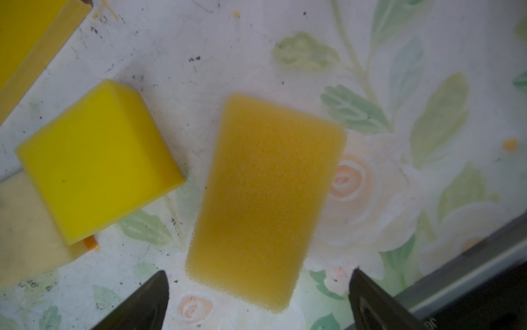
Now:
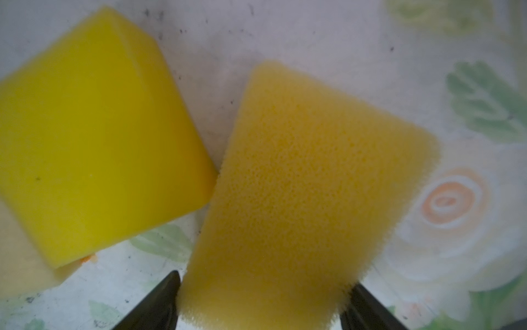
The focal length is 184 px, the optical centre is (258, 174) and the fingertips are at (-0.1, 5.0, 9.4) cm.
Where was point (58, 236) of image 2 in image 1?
[73, 219]
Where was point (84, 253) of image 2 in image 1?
[89, 231]
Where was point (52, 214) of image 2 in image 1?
[70, 204]
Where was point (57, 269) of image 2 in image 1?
[71, 247]
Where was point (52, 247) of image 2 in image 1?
[68, 227]
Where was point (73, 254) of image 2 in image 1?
[82, 233]
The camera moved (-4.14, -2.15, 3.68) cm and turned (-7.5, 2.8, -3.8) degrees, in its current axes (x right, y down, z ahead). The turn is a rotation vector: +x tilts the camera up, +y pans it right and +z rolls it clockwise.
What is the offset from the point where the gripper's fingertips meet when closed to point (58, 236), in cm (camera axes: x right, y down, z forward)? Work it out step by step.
Match in image 1: (73, 219)
Lens distortion: small
Without the rotation = (73, 219) rotated by (7.5, -2.8, 3.8) degrees = (56, 183)
Parallax in y = 183 - 236 = -53 px
Pixels from centre = 183 - 174 = 9 px
Depth = (focal length × move down - pixels from centre × move ahead) / parallax = (184 × (-2.15) - 9 × 3.68) / (-53) = (-395.6 - 33.12) / (-53) = -428.72 / (-53) = 8.1 cm
Right of the camera ≈ -8.8 cm
Down from the camera ≈ 2.5 cm
Offset = (right, down, depth) - fingertips = (-8.8, 2.5, 8.1) - (-0.1, 5.0, 9.4) = (-8.7, -2.5, -1.3) cm
Is that point where the fingertips would close? no
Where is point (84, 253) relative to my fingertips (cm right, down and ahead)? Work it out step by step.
Match in image 1: (89, 231)
Lens distortion: small
Without the rotation = (89, 231) rotated by (7.5, -2.8, 3.8) degrees = (74, 196)
Parallax in y = 196 - 253 = -57 px
Pixels from centre = 196 - 174 = 22 px
Depth = (focal length × move down - pixels from centre × move ahead) / parallax = (184 × (-2.15) - 22 × 3.68) / (-57) = (-395.6 - 80.96) / (-57) = -476.56 / (-57) = 8.4 cm
Right of the camera ≈ -7.9 cm
Down from the camera ≈ 3.3 cm
Offset = (right, down, depth) - fingertips = (-7.9, 3.3, 8.4) - (-0.1, 5.0, 9.4) = (-7.8, -1.7, -1.0) cm
Is that point where the fingertips would close? no
